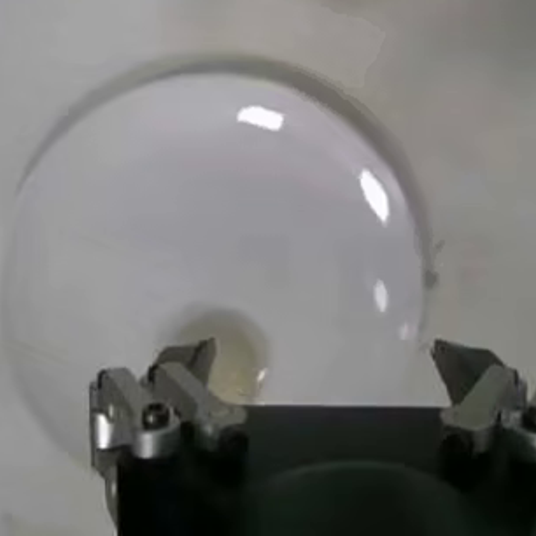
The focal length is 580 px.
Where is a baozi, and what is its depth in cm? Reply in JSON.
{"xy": [230, 351], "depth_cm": 42.9}
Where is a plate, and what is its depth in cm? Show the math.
Position in the image: (221, 205)
Edge pixels: (5, 274), (414, 227)
Size in pixels = √((414 − 5)² + (274 − 227)²) = 412 px
Actual size ≈ 29.9 cm
Depth = focal length × actual size ÷ size in pixels = 580 × 29.9 ÷ 412 = 42.1 cm
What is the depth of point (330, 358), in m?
0.439
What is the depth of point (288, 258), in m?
0.435
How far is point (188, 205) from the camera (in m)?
0.421
